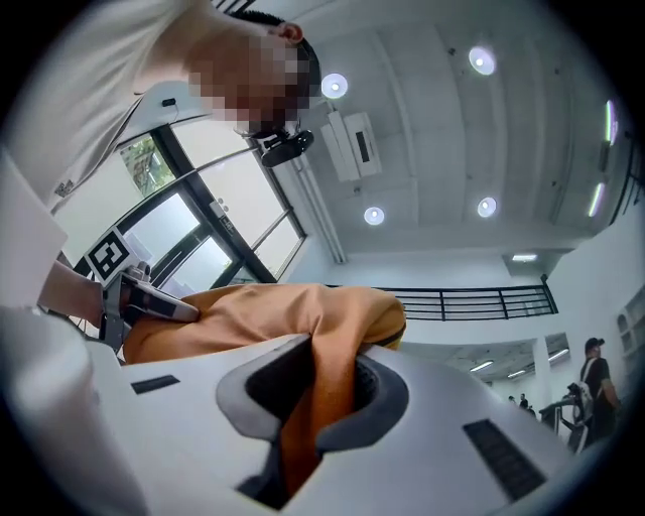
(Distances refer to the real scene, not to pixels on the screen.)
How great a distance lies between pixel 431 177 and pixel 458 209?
1.353 metres

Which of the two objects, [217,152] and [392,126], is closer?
[217,152]

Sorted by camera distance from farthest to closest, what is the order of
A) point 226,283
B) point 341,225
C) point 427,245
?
point 341,225 > point 427,245 > point 226,283

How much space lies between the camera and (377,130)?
308.9 centimetres

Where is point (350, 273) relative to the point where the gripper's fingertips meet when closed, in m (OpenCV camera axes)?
(0.927, 0.354, 4.360)

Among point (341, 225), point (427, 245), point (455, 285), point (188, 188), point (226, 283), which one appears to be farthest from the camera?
point (341, 225)

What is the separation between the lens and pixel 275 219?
11.335 ft

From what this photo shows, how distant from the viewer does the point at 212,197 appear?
2.000m

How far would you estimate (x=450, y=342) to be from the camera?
2062 millimetres

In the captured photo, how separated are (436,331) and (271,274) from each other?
3.544 meters

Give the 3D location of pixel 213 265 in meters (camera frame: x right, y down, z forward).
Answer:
(-1.692, 0.088, 2.143)

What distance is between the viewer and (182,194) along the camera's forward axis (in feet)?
5.431

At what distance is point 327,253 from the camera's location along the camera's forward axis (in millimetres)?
4777

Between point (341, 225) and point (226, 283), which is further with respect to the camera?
point (341, 225)

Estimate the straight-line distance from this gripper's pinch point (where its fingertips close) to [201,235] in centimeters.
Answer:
260.5

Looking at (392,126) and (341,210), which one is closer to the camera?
(392,126)

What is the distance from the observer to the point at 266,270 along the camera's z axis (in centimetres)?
304.2

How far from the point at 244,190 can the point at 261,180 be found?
56.9 cm

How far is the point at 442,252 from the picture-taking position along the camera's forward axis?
3609mm

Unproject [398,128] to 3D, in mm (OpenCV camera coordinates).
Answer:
(2003, -3329, 2873)

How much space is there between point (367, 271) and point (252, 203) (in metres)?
3.440

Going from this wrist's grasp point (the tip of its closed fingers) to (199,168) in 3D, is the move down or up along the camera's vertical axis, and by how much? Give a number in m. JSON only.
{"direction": "up", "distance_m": 1.467}

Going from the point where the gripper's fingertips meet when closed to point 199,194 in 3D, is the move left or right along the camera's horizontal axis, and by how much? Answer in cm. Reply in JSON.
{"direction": "left", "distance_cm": 178.6}

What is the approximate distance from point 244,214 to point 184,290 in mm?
1717

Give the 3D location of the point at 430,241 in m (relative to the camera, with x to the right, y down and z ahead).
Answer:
(3.415, -0.572, 4.038)

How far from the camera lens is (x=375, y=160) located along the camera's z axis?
9.779 ft

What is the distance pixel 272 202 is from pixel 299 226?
1.078 metres
